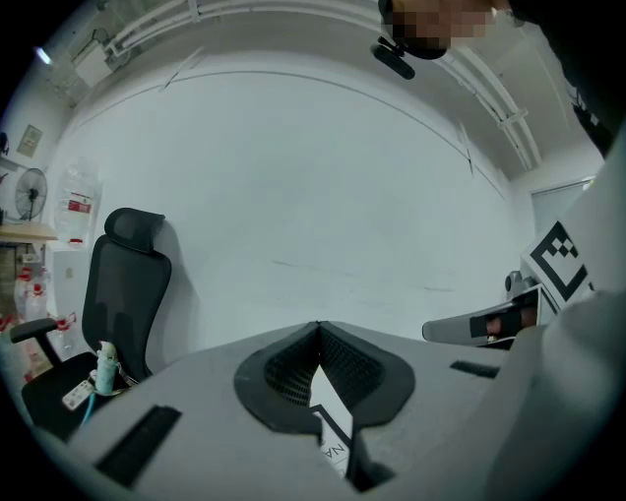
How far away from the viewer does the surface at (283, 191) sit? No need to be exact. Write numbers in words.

fifty-six centimetres

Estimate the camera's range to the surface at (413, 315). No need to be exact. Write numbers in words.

sixty-three centimetres

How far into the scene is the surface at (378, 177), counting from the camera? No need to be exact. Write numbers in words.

sixty-three centimetres

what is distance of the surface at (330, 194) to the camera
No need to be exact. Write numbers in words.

fifty-nine centimetres

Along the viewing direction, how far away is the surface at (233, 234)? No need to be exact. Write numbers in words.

fifty-three centimetres

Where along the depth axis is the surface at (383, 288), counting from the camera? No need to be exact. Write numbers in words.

sixty-one centimetres

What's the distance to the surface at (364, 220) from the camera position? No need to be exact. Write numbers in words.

sixty-one centimetres

